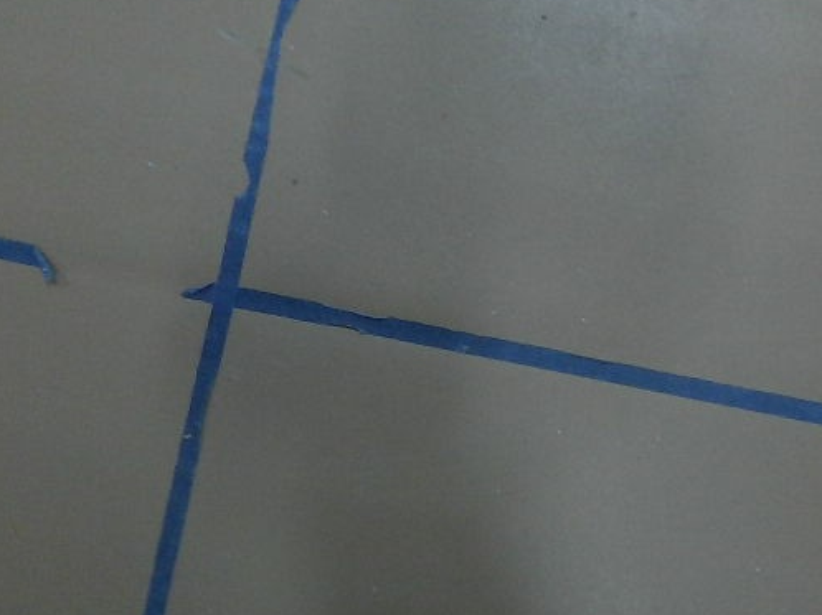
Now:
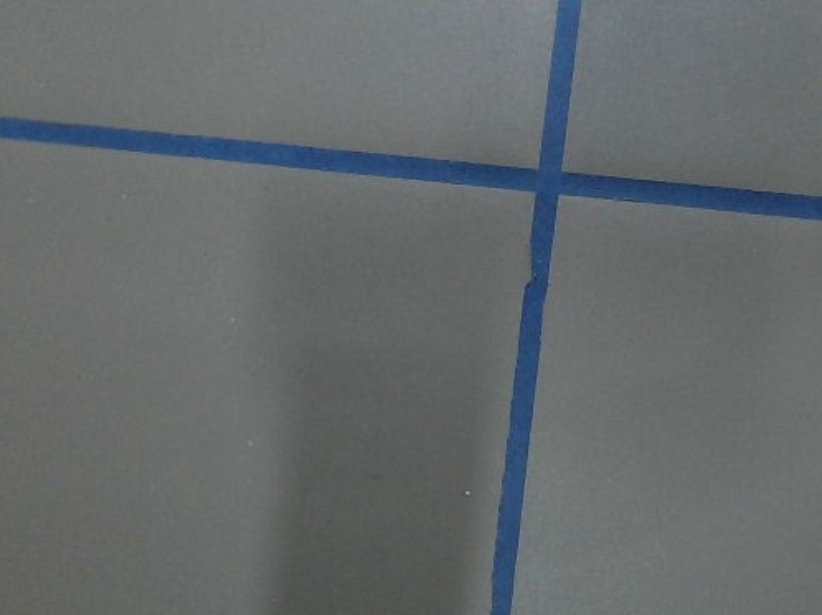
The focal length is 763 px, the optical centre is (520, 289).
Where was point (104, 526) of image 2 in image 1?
out of view
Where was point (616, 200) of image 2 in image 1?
out of view
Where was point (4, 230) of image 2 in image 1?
[529, 461]
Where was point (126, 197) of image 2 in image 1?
[660, 440]
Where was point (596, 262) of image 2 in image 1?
out of view
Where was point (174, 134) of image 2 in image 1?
[714, 383]
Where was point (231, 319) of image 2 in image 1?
[757, 570]
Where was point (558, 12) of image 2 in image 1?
out of view
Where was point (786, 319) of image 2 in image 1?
out of view
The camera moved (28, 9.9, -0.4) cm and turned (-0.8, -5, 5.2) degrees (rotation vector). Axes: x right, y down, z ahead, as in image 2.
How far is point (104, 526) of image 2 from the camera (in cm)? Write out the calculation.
Match in image 1: out of view, so can't triangulate
Depth by eye ≈ 34.7 cm
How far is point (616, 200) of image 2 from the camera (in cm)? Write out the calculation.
Match in image 1: out of view, so can't triangulate
Depth by eye ≈ 33.4 cm
